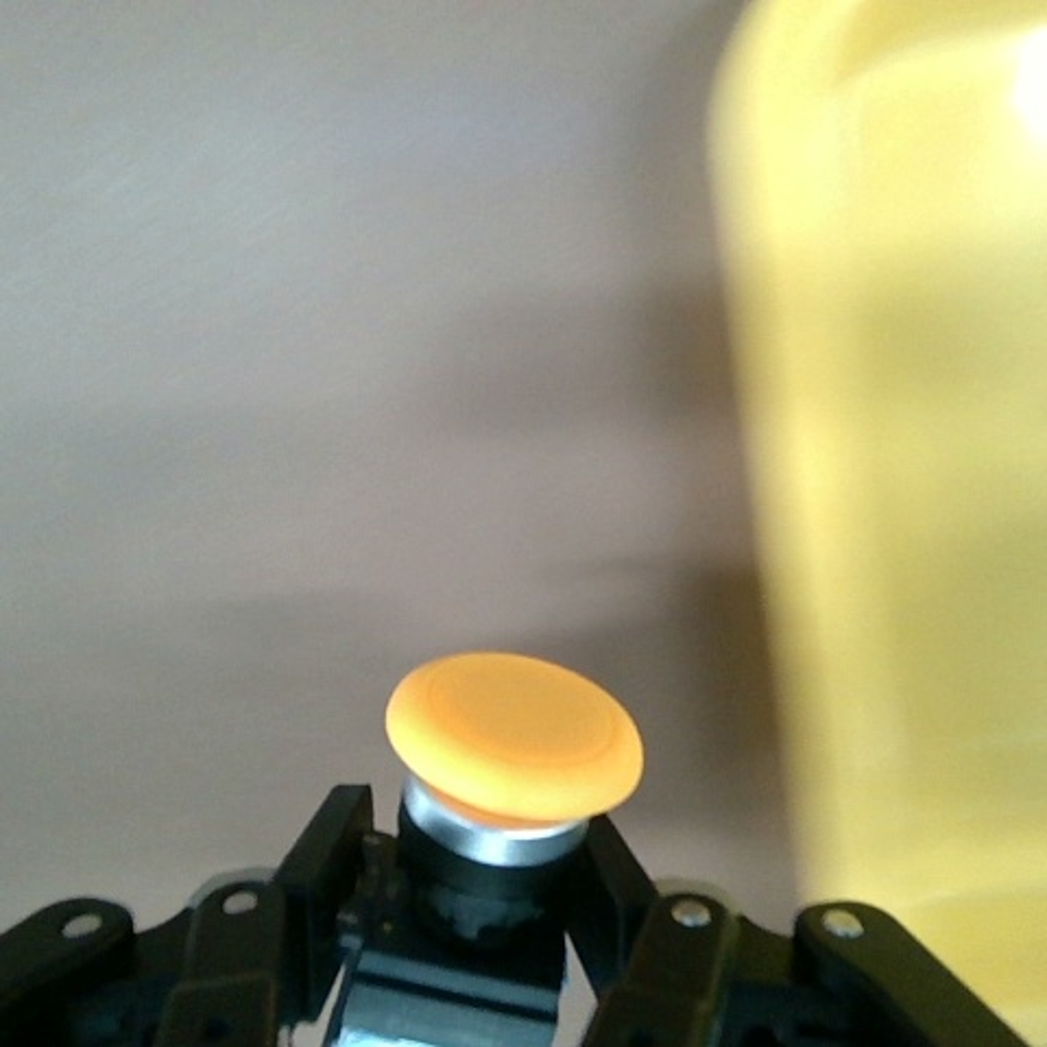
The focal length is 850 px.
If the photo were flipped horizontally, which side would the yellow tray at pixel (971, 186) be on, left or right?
left

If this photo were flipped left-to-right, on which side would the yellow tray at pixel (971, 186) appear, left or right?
left

